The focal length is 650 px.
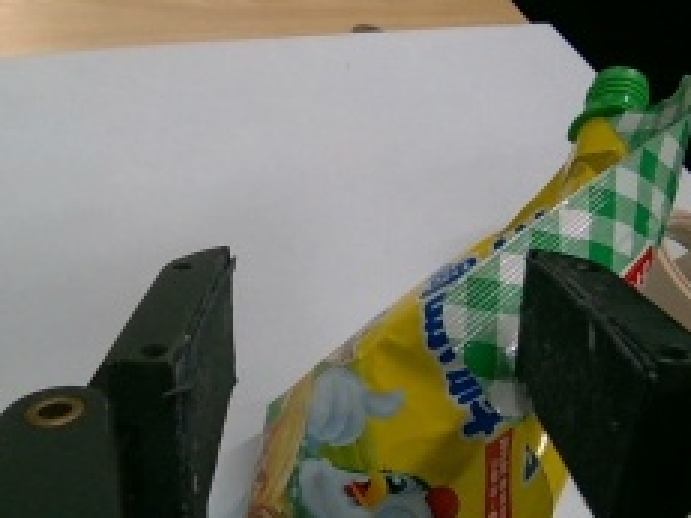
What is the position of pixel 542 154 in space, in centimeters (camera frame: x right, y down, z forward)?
(15.2, -8.0, 51.4)

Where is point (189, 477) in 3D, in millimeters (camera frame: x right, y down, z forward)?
(-19, 27, 78)

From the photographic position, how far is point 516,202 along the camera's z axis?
46.0 cm

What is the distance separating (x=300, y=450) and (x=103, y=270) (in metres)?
0.130

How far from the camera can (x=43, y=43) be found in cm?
37.2

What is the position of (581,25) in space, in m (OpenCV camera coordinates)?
(0.335, -0.331, 0.953)

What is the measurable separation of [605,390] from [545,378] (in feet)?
0.059

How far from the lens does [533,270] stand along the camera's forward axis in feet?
0.351

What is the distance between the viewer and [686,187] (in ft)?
1.941

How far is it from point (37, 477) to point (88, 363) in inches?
8.17

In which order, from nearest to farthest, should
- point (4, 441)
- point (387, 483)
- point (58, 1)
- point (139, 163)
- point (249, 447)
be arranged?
point (4, 441) → point (387, 483) → point (249, 447) → point (139, 163) → point (58, 1)

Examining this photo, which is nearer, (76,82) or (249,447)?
(249,447)

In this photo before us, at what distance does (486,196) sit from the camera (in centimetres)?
44.7

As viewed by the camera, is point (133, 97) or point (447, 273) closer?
point (447, 273)

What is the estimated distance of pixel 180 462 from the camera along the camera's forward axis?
76mm

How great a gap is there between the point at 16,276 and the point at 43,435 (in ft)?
0.725

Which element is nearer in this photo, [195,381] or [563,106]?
[195,381]

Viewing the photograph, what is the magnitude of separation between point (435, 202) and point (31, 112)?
239mm

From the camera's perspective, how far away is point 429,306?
195mm

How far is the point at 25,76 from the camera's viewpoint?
1.067 ft

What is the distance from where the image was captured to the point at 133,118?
0.342 meters

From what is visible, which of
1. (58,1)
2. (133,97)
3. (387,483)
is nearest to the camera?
(387,483)

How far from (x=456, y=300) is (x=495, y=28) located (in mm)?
487
